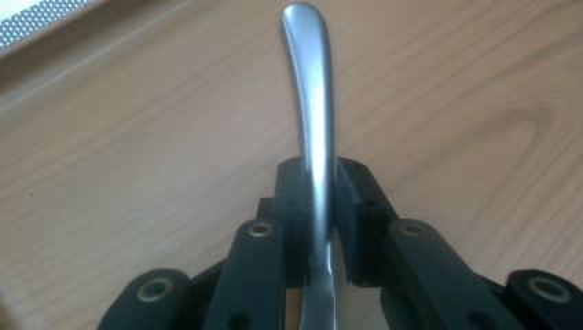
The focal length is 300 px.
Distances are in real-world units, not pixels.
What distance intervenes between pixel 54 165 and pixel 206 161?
53mm

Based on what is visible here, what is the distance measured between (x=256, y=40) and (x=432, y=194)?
9.5cm

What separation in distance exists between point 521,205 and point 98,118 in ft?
0.56

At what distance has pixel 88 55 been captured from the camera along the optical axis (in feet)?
0.37

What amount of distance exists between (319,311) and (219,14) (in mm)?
117

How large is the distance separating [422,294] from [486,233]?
0.08 m

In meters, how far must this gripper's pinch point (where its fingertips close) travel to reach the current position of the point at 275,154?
0.02

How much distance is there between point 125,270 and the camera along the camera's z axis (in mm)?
101

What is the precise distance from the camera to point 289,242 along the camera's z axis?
0.07m

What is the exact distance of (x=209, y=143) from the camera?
112mm

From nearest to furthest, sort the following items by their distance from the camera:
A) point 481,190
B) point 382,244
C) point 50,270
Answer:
point 382,244 < point 50,270 < point 481,190

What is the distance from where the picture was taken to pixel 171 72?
11.6 centimetres

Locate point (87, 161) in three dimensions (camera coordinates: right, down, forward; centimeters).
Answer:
(-7.3, -0.1, 10.6)

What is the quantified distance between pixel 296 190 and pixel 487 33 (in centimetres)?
12.5

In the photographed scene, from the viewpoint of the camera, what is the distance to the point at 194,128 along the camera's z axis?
11.3cm

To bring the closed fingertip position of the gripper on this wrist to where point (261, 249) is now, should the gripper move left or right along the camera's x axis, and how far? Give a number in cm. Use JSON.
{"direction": "left", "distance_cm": 1.7}

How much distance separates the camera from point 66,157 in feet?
0.35

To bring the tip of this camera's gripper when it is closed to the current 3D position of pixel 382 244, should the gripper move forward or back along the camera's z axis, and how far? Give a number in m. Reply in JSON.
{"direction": "back", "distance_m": 0.040}

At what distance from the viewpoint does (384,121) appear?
0.12m

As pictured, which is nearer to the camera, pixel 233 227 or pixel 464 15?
pixel 233 227

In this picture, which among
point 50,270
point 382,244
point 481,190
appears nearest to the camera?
point 382,244

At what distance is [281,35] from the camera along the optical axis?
119 mm

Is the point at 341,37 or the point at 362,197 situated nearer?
the point at 362,197

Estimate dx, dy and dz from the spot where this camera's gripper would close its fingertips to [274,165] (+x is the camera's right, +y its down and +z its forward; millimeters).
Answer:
(-17, -6, 1)

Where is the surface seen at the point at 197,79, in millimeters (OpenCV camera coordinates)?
(-36, -33, 116)

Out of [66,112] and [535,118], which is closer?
[66,112]

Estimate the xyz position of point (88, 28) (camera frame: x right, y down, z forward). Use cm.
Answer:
(-7.6, -5.1, 11.1)
